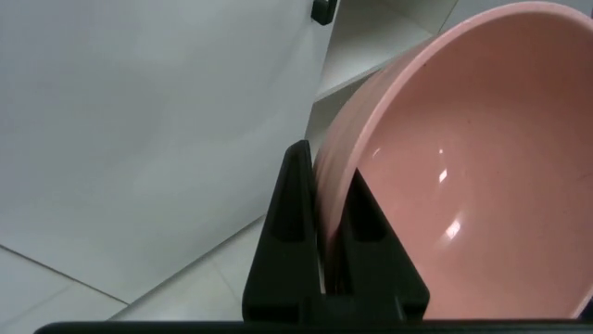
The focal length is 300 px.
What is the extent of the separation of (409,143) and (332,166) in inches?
2.90

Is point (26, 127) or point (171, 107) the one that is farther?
point (171, 107)

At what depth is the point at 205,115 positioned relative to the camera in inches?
12.68

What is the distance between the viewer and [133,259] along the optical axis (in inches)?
16.54

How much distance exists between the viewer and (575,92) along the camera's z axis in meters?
0.13

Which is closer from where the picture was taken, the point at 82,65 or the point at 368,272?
the point at 368,272

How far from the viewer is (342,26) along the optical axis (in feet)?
2.06

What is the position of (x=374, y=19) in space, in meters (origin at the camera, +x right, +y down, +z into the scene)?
(0.170, -0.327, 0.656)

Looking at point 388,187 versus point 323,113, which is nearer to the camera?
point 388,187

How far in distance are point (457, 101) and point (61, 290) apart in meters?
0.45

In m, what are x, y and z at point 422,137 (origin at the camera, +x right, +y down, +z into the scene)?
(0.062, -0.016, 0.149)

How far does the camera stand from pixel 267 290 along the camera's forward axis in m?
0.06

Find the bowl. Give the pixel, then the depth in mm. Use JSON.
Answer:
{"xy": [464, 176], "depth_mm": 159}

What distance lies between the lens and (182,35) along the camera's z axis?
0.791 ft

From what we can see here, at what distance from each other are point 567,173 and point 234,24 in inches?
10.11

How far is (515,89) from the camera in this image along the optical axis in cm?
13.2

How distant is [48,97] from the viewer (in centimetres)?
20.6

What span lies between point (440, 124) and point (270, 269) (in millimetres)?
117
